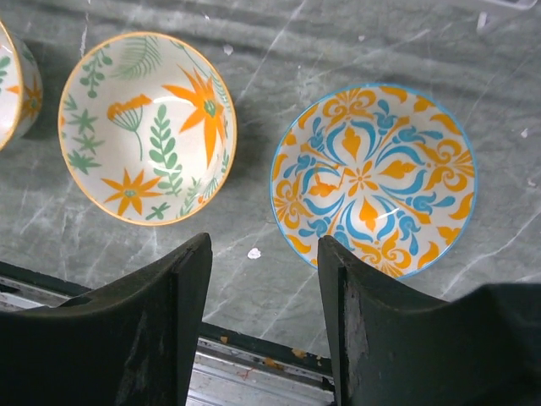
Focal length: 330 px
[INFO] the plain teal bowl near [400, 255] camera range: Not in view
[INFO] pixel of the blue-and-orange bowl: [374, 179]
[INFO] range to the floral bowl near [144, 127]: 25.6 cm
